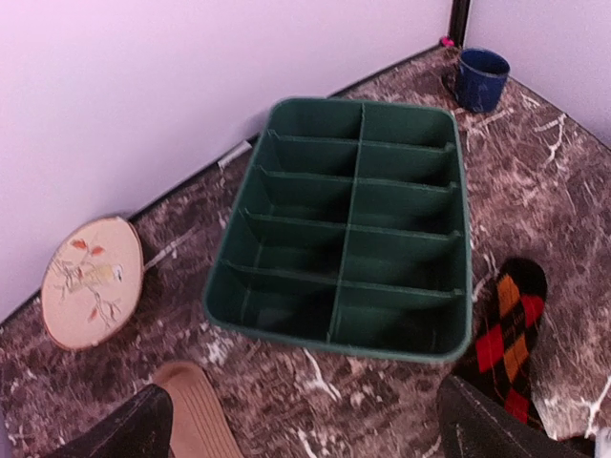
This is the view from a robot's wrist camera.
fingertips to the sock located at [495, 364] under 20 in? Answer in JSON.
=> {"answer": true}
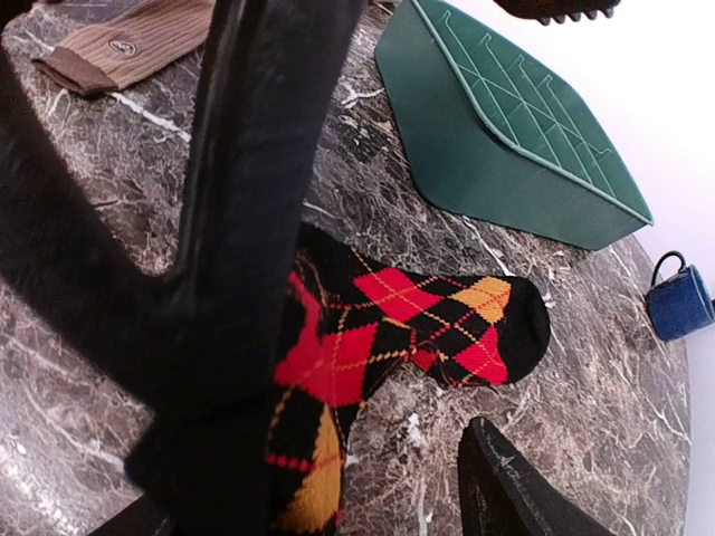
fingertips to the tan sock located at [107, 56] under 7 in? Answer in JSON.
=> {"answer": false}
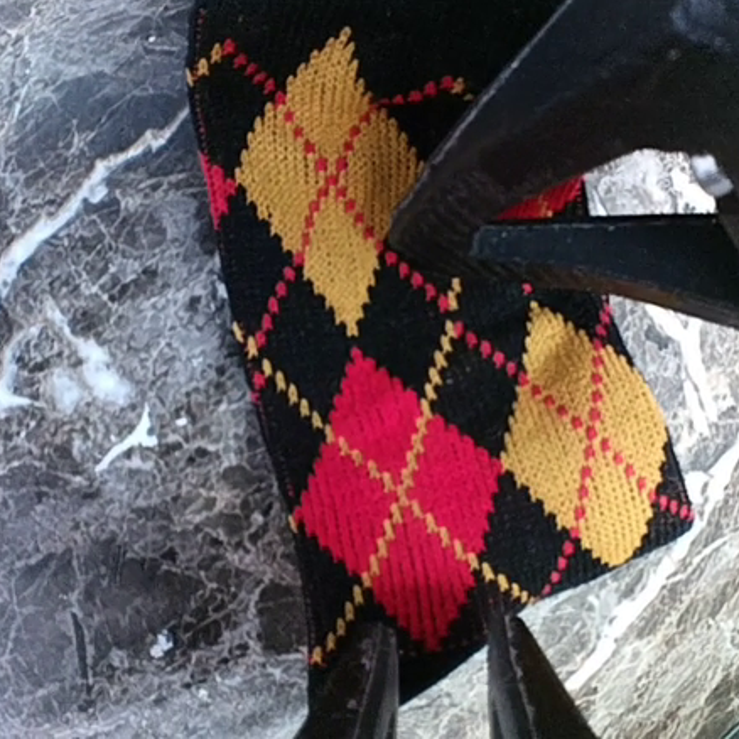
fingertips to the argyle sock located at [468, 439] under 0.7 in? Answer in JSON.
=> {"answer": false}
